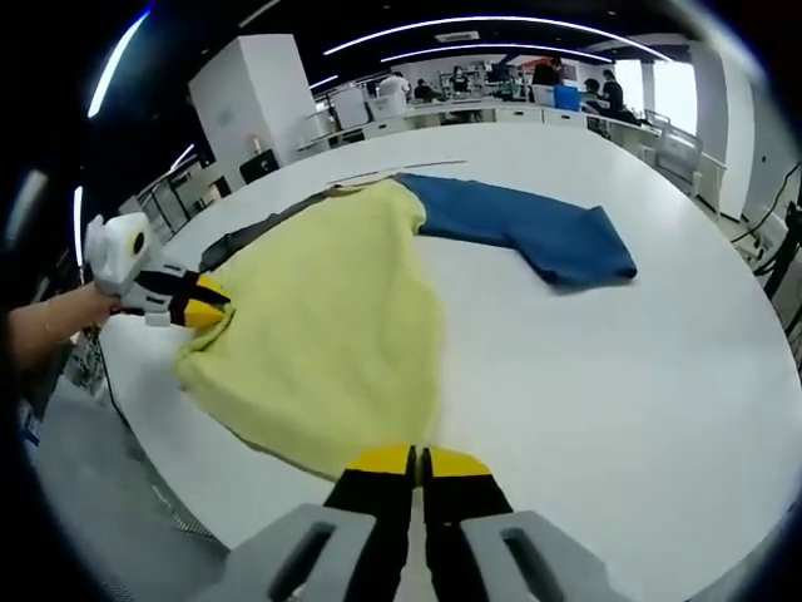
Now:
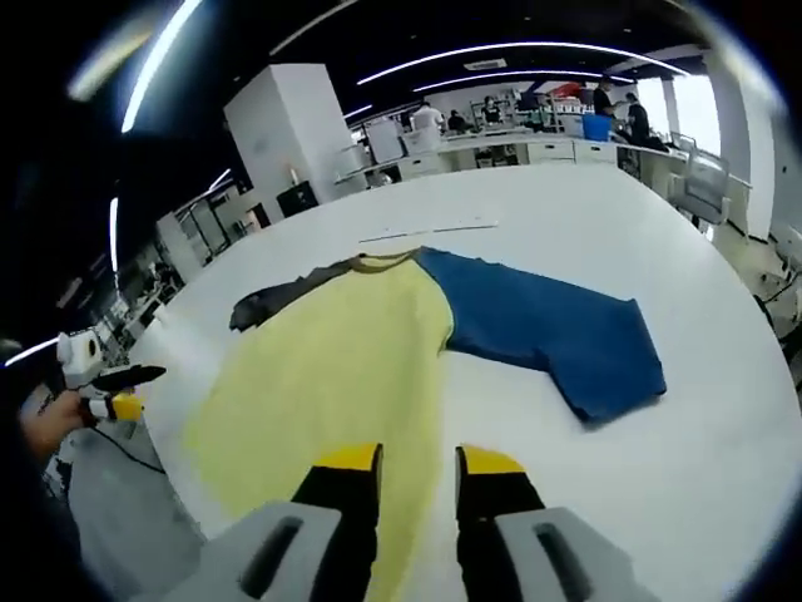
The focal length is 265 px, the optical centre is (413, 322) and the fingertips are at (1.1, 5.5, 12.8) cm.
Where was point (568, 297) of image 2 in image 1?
[536, 204]
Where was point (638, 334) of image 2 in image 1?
[605, 230]
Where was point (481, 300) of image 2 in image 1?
[453, 202]
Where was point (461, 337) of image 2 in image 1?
[434, 226]
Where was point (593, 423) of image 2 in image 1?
[562, 288]
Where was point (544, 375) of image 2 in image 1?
[513, 251]
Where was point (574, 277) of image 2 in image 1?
[543, 193]
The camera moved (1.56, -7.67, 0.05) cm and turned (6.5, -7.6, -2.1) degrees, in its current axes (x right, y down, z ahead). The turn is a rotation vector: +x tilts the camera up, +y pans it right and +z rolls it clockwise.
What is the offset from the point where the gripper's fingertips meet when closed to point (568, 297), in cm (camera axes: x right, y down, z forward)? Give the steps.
Match in image 1: (536, 204)
Lens distortion: too large to triangulate
Depth by eye ≈ 24.8 cm
Right of the camera ≈ 16.6 cm
Down from the camera ≈ -2.6 cm
Offset = (right, down, depth) - fingertips = (16.6, -2.6, 24.8) - (1.1, 5.5, 12.8) = (15.5, -8.1, 12.0) cm
Between the fingers? no
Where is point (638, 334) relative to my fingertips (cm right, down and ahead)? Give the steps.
Match in image 1: (605, 230)
Lens distortion: too large to triangulate
Depth by eye ≈ 17.9 cm
Right of the camera ≈ 20.8 cm
Down from the camera ≈ 1.1 cm
Offset = (right, down, depth) - fingertips = (20.8, 1.1, 17.9) - (1.1, 5.5, 12.8) = (19.7, -4.4, 5.1) cm
Between the fingers? no
